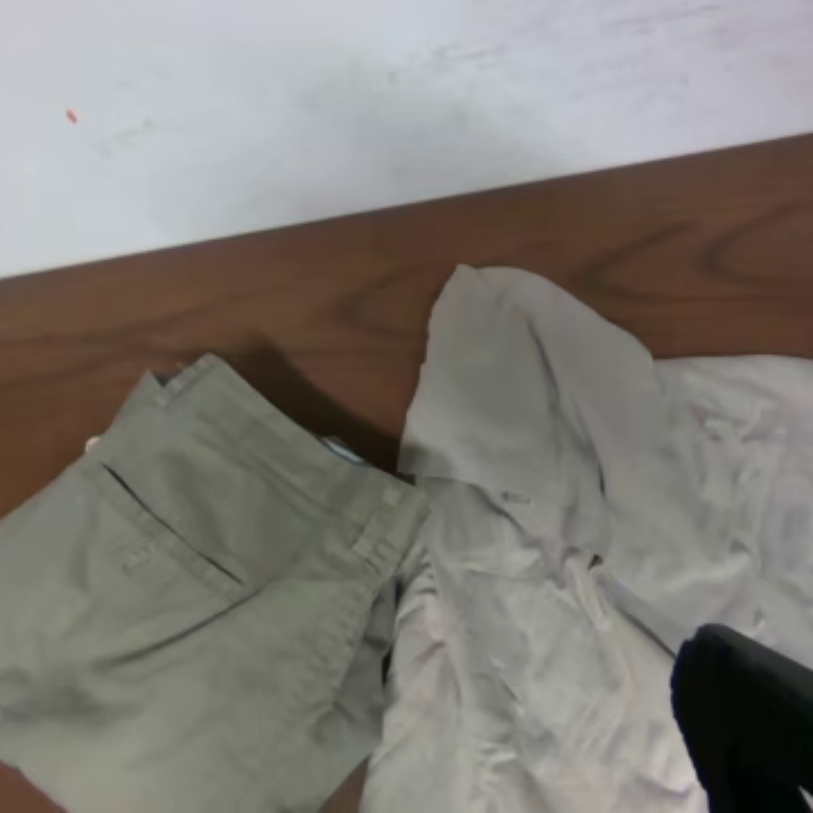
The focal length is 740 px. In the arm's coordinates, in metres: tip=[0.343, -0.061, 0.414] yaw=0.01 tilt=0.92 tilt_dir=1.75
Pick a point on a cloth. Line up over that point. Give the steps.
Cloth: pixel (170, 597)
Going straight down, the gripper lands at: (472, 740)
Error right in the picture ≈ -0.162 m
Error up in the picture ≈ 0.074 m
Picture right, in the arm's axes = (cos(yaw), sin(yaw)) = (cos(0.01), sin(0.01)) = (1.000, 0.010)
Picture up, in the arm's axes = (-sin(yaw), cos(yaw)) = (-0.010, 1.000)
Move = error right · picture right + error up · picture up = -0.162 · (1.000, 0.010) + 0.074 · (-0.010, 1.000) = (-0.163, 0.072) m
Target = tip + move = (0.343, -0.061) + (-0.163, 0.072) = (0.180, 0.011) m
Length of the move = √((-0.163)² + 0.072²) = 0.178 m
Lined up before the move (within 0.02 m)? 0.178 ≥ 0.02, so no
